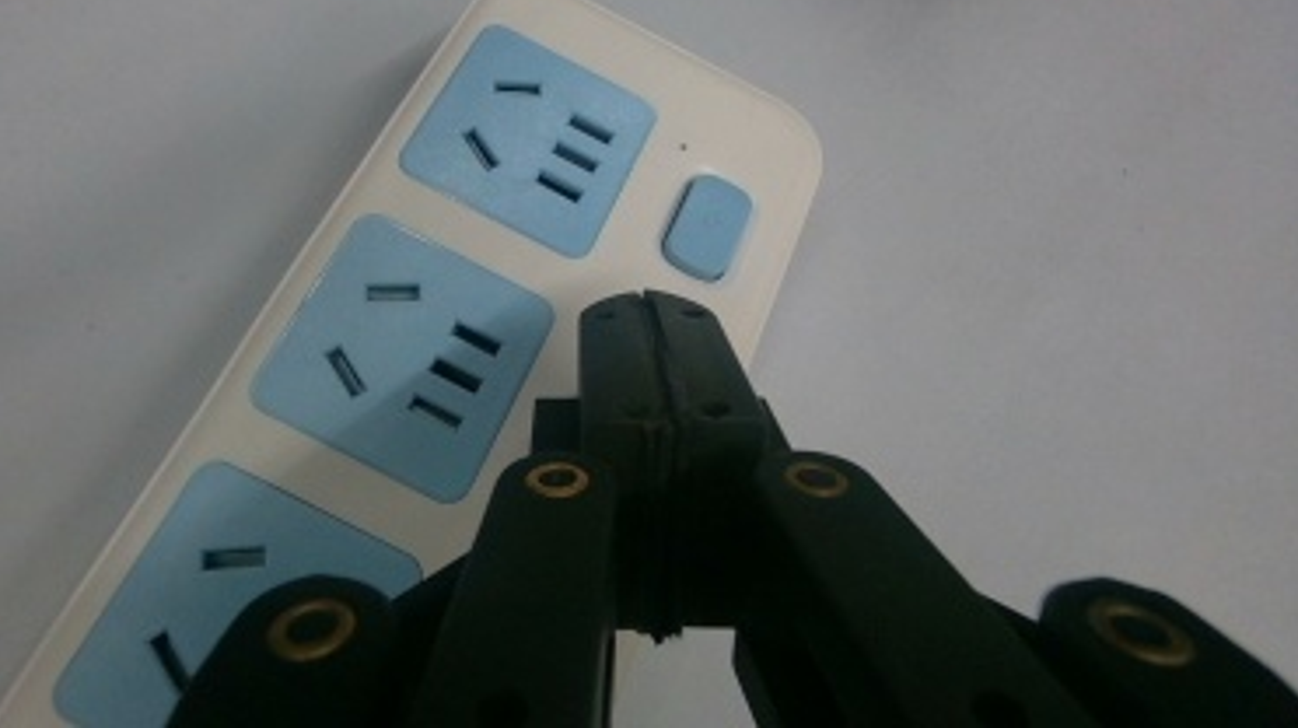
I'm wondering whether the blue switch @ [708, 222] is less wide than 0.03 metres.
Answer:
Yes
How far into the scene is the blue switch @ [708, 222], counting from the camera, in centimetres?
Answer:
12.8 centimetres
